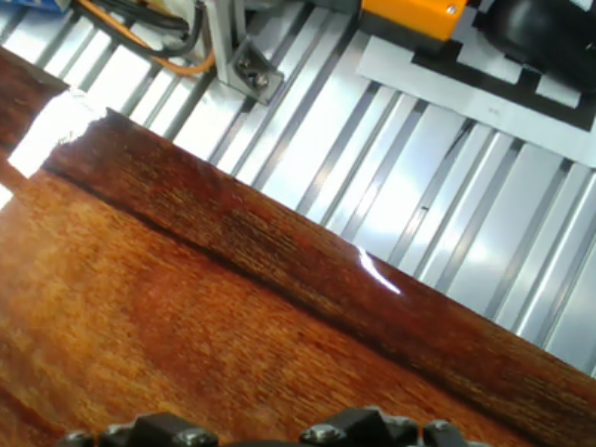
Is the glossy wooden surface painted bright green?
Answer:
No, it is reddish-brown.
What's the distance between pixel (271, 389) and pixel (350, 288) (centimeters)? Reply in plain English.
Answer:
~9.3 centimeters
What distance separates pixel (271, 389) from the camera (centimeters)? Reply in plain English.
Answer:
Estimated at 47.9 centimeters.
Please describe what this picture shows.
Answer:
A glossy brown wooden surface lies beside a grooved silver metal surface, with cables, a metal bracket, and orange and black objects near the top edge and parts of a dark gripper at the bottom.
What is the distance between the camera and the point at (549, 24) (centimeters)? Reply in plain English.
Answer:
Close to 52.3 centimeters.
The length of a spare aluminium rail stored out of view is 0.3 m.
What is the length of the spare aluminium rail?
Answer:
The spare aluminium rail is 0.3 m long.
Give the 3D distance separating the point at (549, 24) and pixel (324, 115). I need it in centimeters. Reply in plain English.
Answer:
I'd say 18.2 centimeters.
